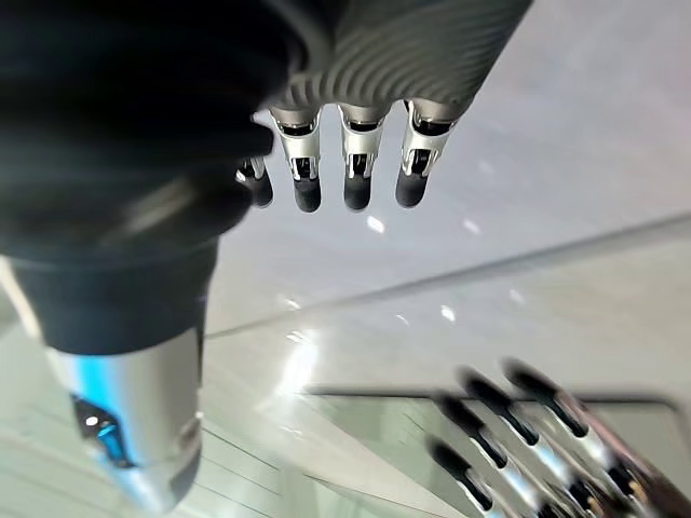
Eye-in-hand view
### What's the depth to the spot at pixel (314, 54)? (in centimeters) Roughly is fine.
7 centimeters

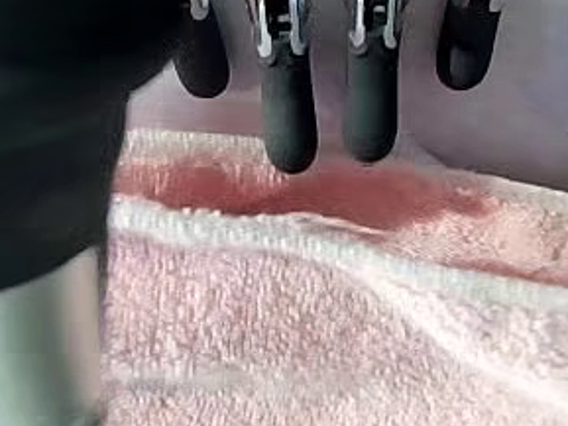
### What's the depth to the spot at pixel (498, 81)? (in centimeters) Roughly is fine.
18 centimeters

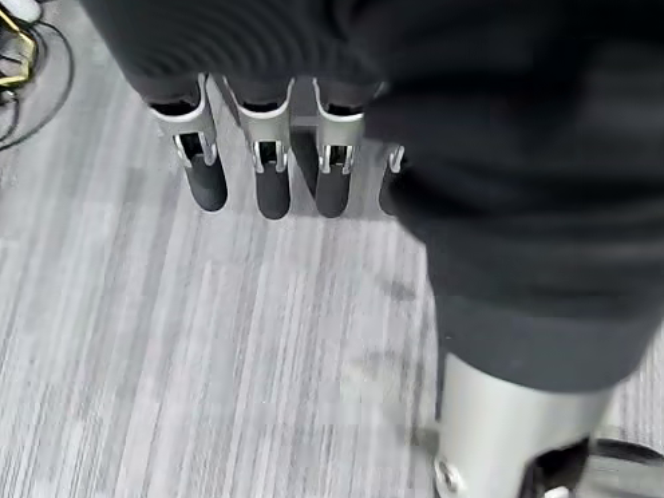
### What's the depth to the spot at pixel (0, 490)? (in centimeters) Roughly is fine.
70 centimeters

